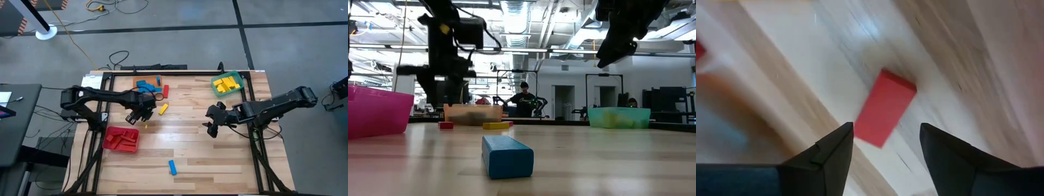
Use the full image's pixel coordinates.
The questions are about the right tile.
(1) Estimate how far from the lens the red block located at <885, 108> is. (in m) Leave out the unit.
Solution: 0.132
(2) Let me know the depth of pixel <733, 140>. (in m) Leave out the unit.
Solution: 0.156
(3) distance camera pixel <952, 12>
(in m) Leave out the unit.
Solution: 0.111
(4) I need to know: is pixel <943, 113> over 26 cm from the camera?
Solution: No.
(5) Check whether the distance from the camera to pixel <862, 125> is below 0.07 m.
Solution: No.
